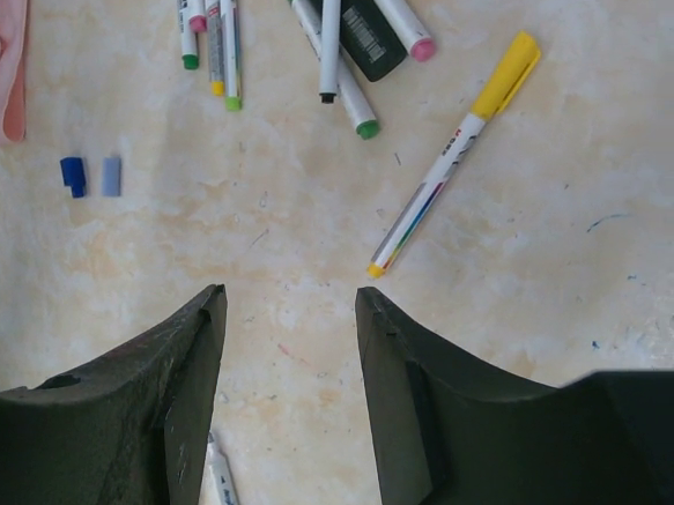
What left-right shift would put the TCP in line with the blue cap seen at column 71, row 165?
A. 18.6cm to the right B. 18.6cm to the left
B

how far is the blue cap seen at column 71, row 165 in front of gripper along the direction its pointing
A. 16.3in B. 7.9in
B

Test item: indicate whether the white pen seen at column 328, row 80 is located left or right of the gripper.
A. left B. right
B

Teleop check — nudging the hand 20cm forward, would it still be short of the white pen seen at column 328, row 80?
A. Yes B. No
B

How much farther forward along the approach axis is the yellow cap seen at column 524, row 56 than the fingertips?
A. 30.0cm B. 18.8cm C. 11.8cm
C

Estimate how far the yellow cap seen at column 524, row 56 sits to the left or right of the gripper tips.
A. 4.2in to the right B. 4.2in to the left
A

